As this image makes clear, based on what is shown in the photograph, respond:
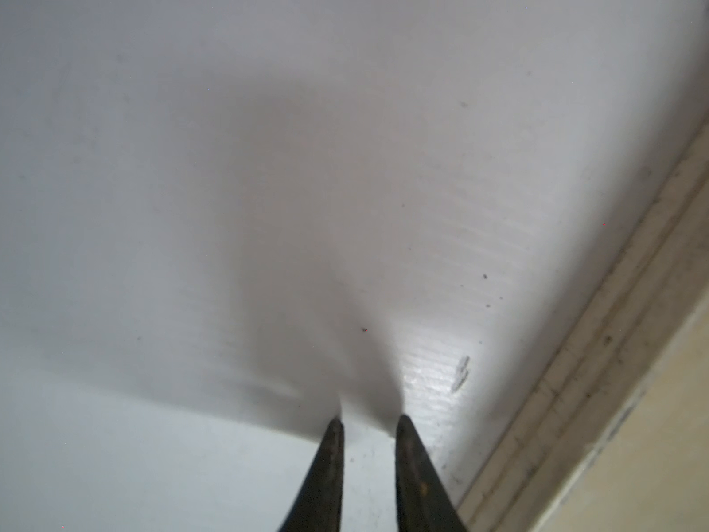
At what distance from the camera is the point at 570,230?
72 millimetres

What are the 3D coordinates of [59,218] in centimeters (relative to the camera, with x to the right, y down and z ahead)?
(-6.3, -1.0, 6.7)

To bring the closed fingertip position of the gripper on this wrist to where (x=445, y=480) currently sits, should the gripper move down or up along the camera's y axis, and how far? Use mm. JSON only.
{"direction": "down", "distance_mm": 18}

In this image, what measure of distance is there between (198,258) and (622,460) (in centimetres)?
14.5

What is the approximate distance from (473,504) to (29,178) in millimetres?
143

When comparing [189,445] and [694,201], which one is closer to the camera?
[694,201]

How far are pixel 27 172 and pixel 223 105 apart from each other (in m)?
0.042

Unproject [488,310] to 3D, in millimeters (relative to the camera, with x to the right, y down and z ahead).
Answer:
(36, 11, 79)

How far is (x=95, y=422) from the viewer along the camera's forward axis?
8.5 centimetres

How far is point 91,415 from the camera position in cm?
8.4

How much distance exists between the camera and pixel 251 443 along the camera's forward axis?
0.297ft

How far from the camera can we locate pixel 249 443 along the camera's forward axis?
91mm

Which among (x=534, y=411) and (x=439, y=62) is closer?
(x=439, y=62)

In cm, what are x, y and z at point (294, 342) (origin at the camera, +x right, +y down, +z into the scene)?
(-1.6, 1.9, 8.0)

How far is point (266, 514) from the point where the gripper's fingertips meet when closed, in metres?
0.043

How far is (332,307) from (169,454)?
6.5cm

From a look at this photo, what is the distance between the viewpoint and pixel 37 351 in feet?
0.254

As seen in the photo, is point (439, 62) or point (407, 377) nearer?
point (439, 62)

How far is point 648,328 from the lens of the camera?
0.216 feet

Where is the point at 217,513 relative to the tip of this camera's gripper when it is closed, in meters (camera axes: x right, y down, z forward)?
(-0.048, 0.026, 0.003)

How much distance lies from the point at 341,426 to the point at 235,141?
7.6 cm

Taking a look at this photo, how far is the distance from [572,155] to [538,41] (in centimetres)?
2.4

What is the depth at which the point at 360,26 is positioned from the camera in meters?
0.057

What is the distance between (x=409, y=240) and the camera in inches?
2.83

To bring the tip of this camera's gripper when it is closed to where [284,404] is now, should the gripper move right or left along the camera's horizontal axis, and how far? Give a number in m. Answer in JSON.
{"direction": "left", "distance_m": 0.025}
